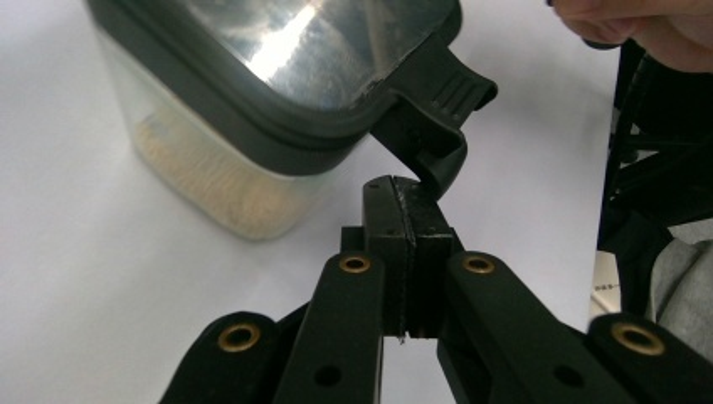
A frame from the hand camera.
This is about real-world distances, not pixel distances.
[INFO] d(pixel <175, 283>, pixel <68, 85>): 8.7 cm
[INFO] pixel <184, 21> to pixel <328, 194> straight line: 10.2 cm
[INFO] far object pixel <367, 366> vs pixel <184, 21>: pixel <184, 21>
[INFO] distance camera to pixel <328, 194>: 16.5 cm
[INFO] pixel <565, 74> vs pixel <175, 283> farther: pixel <565, 74>
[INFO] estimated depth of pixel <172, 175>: 13.7 cm
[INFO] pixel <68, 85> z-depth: 13.8 cm
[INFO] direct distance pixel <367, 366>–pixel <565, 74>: 29.0 cm
